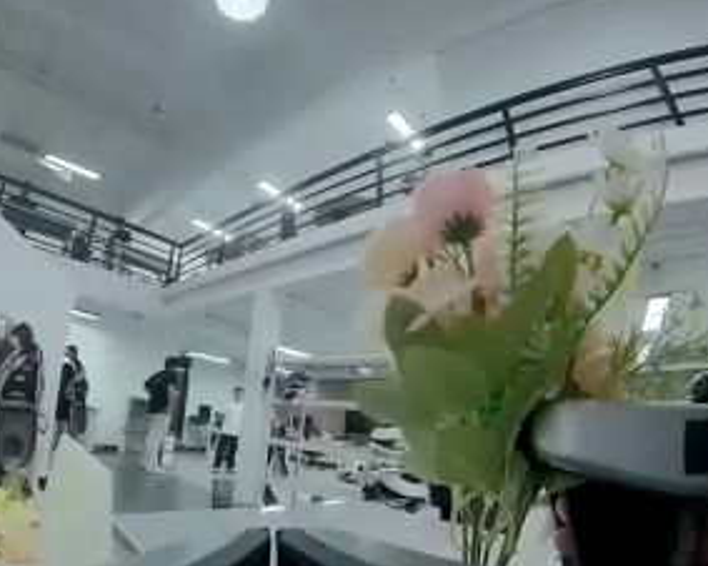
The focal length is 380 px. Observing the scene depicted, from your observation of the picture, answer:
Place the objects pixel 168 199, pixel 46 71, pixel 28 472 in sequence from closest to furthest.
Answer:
pixel 28 472
pixel 46 71
pixel 168 199

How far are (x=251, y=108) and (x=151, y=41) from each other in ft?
5.508

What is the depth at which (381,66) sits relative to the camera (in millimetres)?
4815

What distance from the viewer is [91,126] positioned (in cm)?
521.0

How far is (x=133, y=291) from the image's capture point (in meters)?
4.725

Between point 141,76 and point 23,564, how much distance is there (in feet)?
20.007

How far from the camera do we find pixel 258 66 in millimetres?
4722

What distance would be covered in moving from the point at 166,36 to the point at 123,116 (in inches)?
65.81

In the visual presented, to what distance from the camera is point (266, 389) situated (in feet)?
11.083

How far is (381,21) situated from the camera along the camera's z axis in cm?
419.2

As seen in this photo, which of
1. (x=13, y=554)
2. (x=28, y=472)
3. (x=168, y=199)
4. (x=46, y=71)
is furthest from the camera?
(x=168, y=199)

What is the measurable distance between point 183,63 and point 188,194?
2.589 m

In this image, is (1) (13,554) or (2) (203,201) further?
(2) (203,201)

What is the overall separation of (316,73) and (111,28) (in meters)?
2.756

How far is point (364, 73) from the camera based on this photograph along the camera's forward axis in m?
4.882

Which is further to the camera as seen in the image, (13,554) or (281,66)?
(281,66)

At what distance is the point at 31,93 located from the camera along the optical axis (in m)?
4.413

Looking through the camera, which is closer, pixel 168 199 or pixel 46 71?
pixel 46 71

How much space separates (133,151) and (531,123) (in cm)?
599.7

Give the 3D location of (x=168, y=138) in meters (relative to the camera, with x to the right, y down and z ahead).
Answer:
(-2.935, -2.493, 5.683)

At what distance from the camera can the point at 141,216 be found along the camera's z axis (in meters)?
7.367

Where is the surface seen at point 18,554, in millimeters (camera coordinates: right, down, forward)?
(-340, 277, 228)

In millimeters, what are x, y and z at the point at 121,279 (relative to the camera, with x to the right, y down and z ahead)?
(-3155, -142, 4563)
